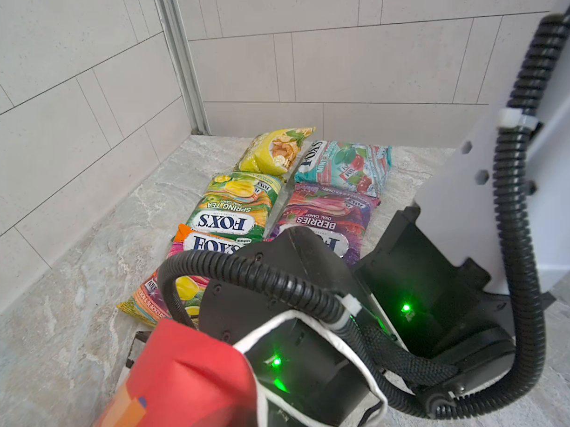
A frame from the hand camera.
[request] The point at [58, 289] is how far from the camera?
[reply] The depth is 42.5 centimeters.
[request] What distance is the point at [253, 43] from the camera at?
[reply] The camera is 69.4 centimeters from the point at [253, 43].
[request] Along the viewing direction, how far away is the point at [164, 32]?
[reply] The camera is 69.0 centimeters from the point at [164, 32].
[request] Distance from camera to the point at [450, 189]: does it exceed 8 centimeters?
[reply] Yes.
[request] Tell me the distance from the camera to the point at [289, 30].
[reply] I'd say 65.5 centimeters.
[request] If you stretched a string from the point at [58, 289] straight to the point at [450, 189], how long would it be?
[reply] 50.4 centimeters or so.
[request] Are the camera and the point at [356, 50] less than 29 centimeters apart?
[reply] No.
